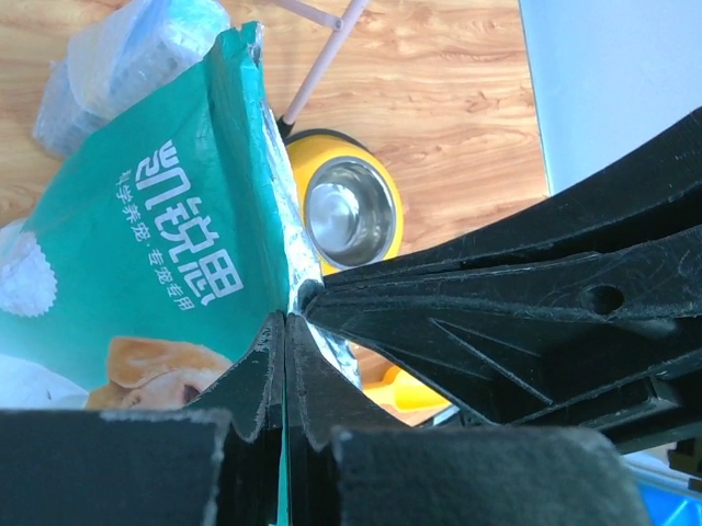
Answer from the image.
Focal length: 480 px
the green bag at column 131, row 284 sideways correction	left 0.062 meters
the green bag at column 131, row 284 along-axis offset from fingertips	0.033 meters
